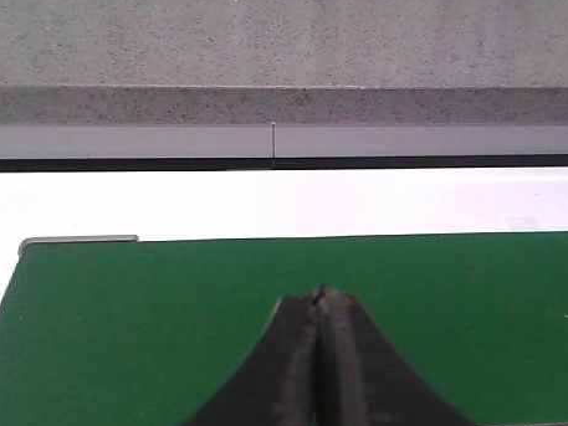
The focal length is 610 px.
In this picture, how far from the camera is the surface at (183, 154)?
approx. 59.8 centimetres
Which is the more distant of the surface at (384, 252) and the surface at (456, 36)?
the surface at (456, 36)
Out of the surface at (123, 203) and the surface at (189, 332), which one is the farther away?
the surface at (123, 203)
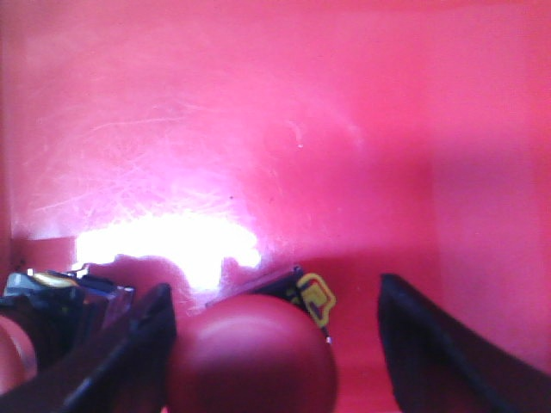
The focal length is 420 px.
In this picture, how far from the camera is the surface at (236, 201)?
approx. 17.1 centimetres
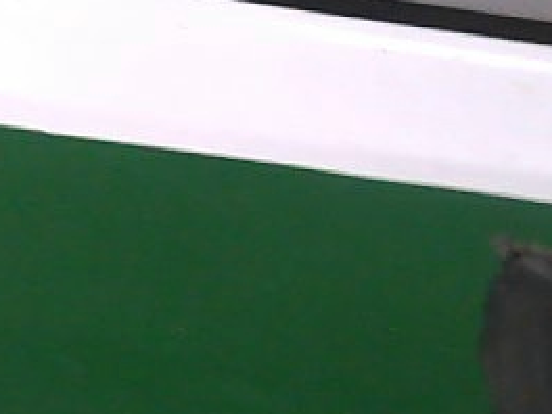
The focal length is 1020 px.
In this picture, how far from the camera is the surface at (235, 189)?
approx. 39.3 centimetres
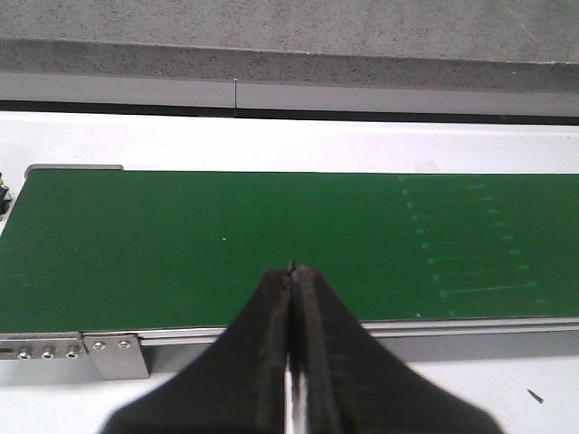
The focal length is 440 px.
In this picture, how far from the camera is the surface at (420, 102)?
approx. 57.0 centimetres
